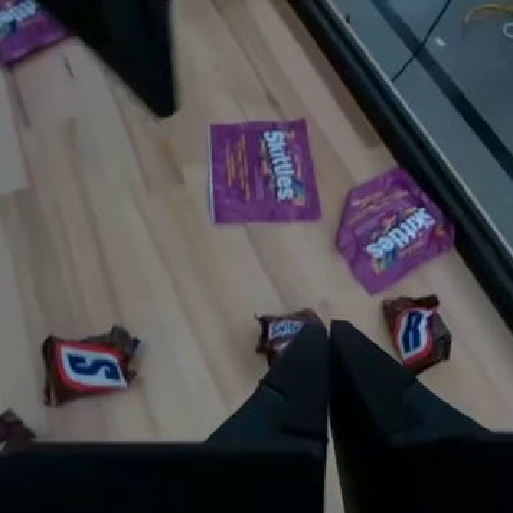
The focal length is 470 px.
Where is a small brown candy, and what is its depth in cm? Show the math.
Position in the image: (420, 333)
Opposite edges: (407, 298), (431, 364)
Span in the image = √((431 − 407)² + (364 − 298)²) = 70 px
Actual span ≈ 4.1 cm
Distance from the camera = focal length × actual span / span in the image = 470 × 4.1 / 70 = 27.5 cm
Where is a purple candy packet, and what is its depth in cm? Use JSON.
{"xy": [13, 28], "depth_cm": 35.5}
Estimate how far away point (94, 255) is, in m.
0.29
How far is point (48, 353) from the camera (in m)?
0.24
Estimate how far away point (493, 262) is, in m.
0.30
